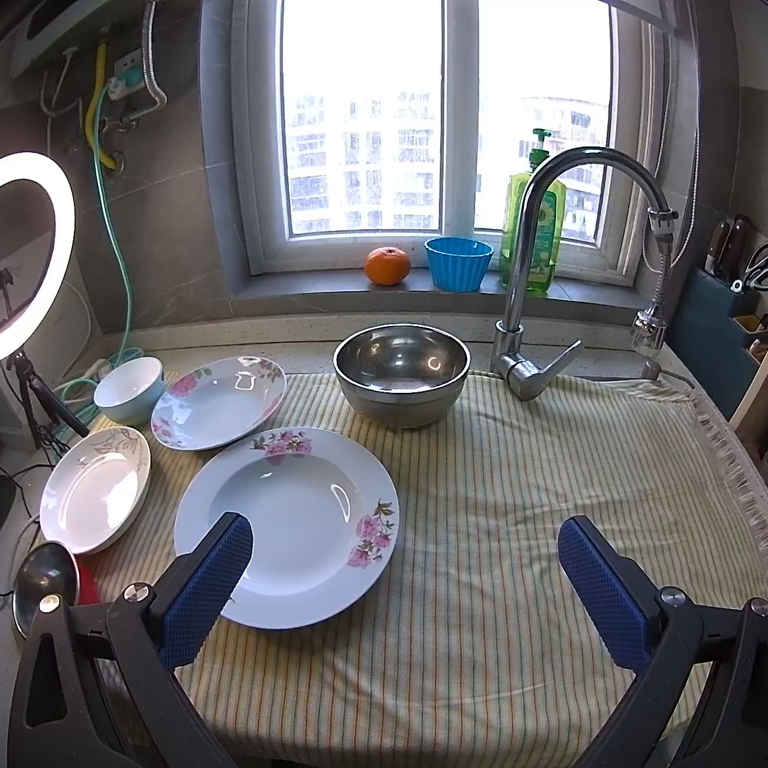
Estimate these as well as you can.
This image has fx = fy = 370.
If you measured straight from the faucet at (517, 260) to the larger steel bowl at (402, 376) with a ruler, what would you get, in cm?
19 centimeters

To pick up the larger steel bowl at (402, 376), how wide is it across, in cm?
14 centimeters or so.

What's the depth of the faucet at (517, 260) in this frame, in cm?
38 centimeters or so.

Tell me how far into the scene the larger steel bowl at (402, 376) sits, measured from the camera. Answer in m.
I'd say 0.43 meters.

